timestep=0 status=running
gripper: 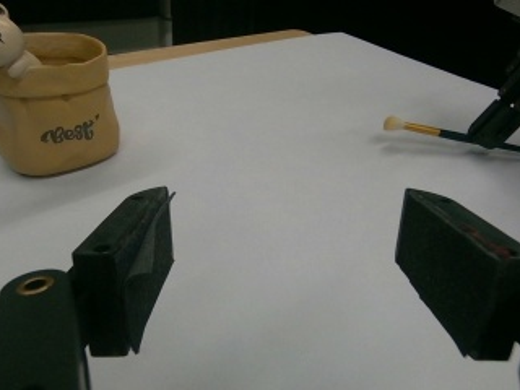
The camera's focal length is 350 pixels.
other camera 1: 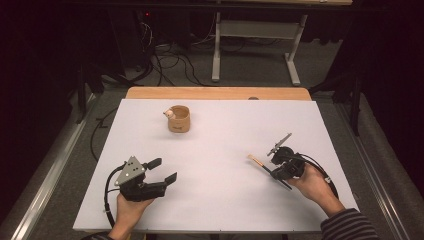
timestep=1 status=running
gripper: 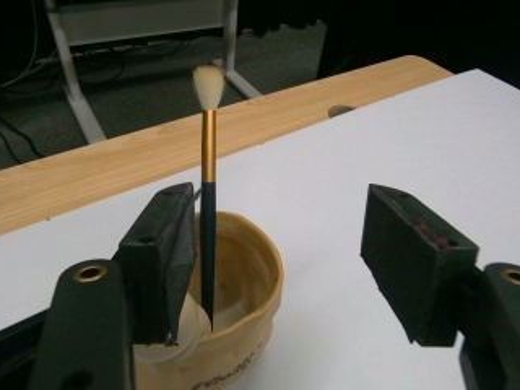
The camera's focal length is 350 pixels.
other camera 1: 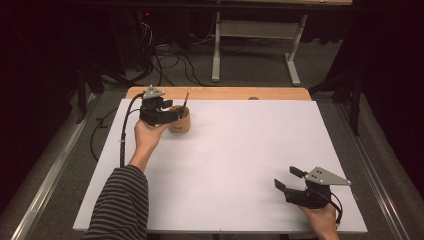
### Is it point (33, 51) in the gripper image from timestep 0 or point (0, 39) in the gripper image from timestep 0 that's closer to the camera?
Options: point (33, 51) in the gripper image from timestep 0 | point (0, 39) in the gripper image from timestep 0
point (0, 39) in the gripper image from timestep 0

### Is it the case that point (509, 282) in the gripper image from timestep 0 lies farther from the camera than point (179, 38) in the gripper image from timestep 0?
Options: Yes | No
No

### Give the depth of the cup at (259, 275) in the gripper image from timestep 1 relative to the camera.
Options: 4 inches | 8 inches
8 inches

